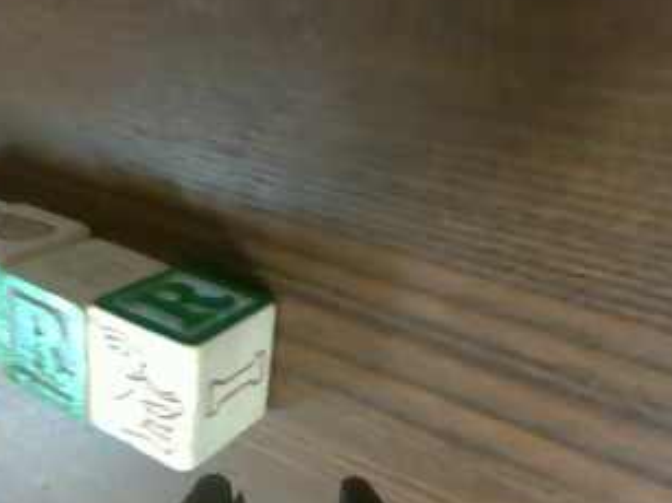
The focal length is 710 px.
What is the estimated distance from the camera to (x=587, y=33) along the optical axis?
0.12 metres

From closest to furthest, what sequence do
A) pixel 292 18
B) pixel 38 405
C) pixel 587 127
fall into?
1. pixel 587 127
2. pixel 292 18
3. pixel 38 405

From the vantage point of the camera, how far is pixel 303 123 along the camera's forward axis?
14.8 cm

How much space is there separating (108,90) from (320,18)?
0.06 metres

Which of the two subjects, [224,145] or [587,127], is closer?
[587,127]

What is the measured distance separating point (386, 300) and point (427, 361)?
1.5 centimetres

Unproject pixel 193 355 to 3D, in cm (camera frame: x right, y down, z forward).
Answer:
(-2.7, 2.0, 13.5)

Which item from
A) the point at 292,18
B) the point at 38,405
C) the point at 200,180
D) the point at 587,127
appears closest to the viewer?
the point at 587,127

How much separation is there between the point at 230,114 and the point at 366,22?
0.04 meters

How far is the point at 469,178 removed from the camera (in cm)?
13.4

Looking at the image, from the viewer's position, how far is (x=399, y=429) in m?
0.16

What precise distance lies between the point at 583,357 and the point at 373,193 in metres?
0.05

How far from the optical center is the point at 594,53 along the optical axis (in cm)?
11.8

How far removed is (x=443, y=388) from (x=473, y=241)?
1.27 inches

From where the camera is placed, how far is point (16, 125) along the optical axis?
193mm

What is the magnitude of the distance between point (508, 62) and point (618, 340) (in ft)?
0.17

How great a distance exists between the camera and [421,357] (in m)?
0.15

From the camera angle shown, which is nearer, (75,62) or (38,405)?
(75,62)

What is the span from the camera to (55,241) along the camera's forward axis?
0.17 m

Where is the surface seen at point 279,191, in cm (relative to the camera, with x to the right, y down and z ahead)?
(-1.3, -1.3, 15.5)

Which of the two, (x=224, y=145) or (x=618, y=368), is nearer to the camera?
(x=618, y=368)

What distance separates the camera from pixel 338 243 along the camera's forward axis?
151 mm

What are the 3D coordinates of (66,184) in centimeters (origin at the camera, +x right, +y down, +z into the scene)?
(-7.3, -1.8, 18.8)
